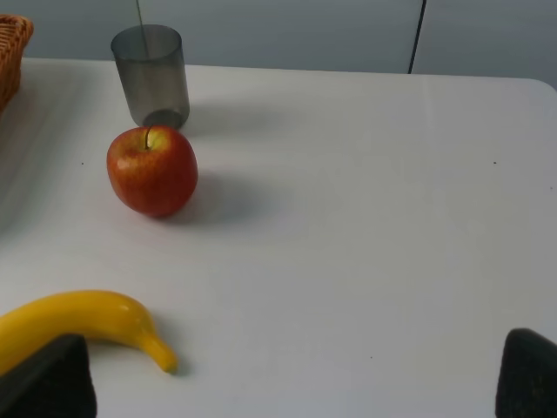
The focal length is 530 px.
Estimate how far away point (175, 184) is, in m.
0.46
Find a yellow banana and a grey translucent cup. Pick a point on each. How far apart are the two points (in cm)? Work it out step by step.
Yellow banana: at (78, 326), depth: about 38.6 cm
Grey translucent cup: at (151, 73), depth: about 52.0 cm
Difference in the image plane: about 21.8 cm
Depth difference = 52.0 - 38.6 = 13.4 cm
Total distance = sqrt(difference in the image plane^2 + depth difference^2) = sqrt(21.8^2 + 13.4^2) = 25.6 cm
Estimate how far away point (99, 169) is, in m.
0.53
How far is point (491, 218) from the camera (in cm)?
50.2
